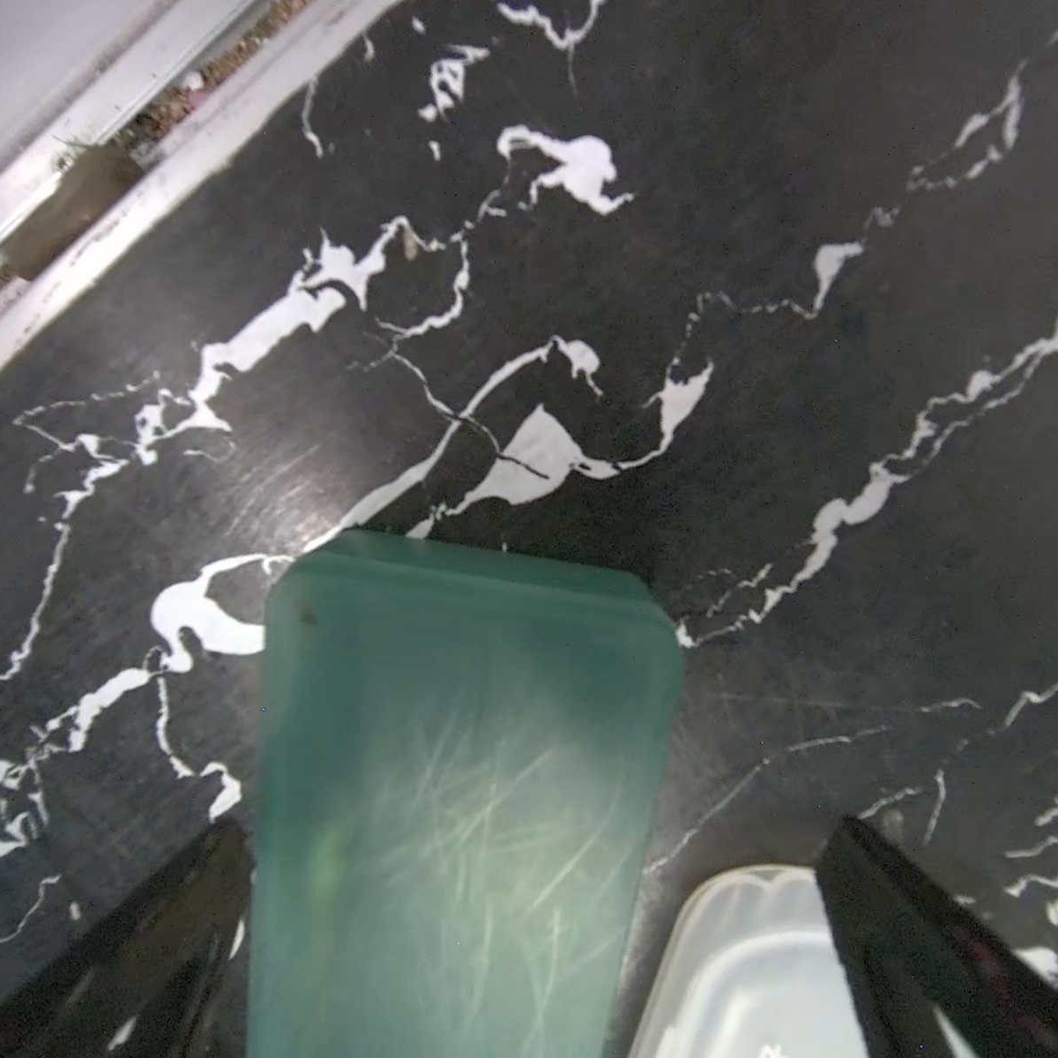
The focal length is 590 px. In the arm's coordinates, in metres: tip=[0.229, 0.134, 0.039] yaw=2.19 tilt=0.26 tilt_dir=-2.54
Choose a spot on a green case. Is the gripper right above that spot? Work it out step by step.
Green case: at (473, 681)
Where the gripper would land: (540, 827)
Offset right in the picture ≈ -0.011 m
Offset up in the picture ≈ 0.025 m
Picture right, in the arm's axes = (cos(yaw), sin(yaw)) = (cos(2.19), sin(2.19)) = (-0.580, 0.814)
Picture up, in the arm's axes = (-sin(yaw), cos(yaw)) = (-0.814, -0.580)
Move = offset right × picture right + offset up × picture up = -0.011 × (-0.580, 0.814) + 0.025 × (-0.814, -0.580) = (-0.014, -0.023) m
Target = tip + move = (0.229, 0.134) + (-0.014, -0.023) = (0.215, 0.111) m
Length of the move = √((-0.014)² + (-0.023)²) = 0.027 m
Lined up (within 0.02 m)? 0.027 ≥ 0.02, so no
